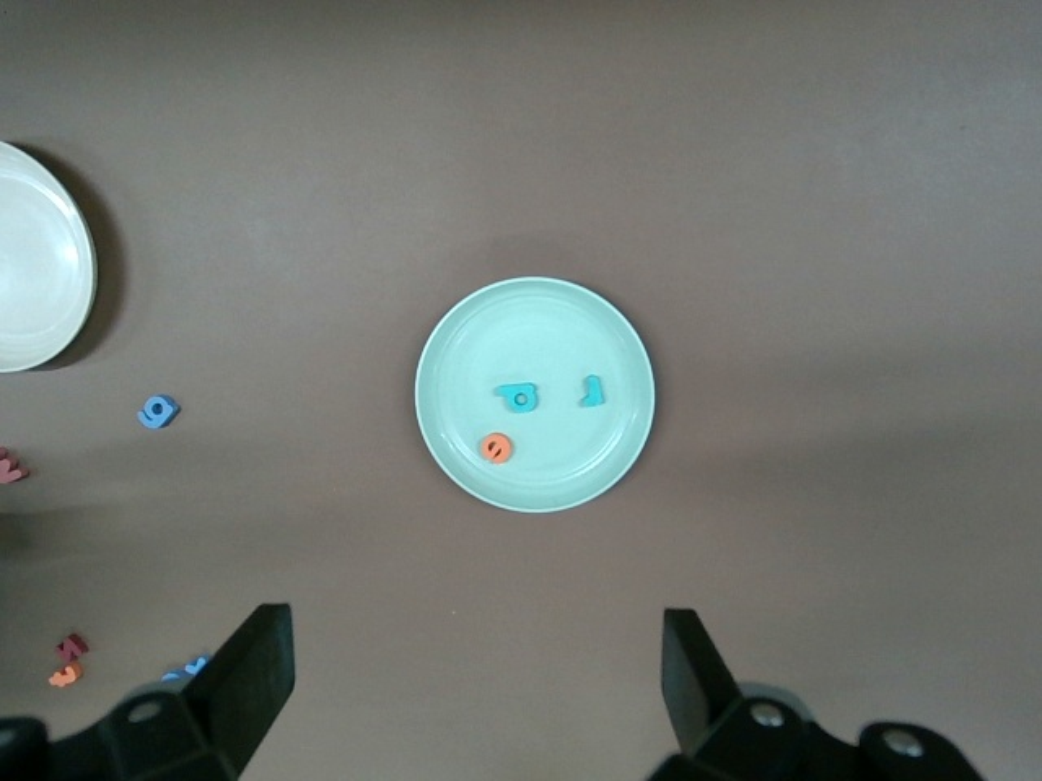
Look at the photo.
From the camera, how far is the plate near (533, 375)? 540mm
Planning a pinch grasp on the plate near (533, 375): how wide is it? 198mm
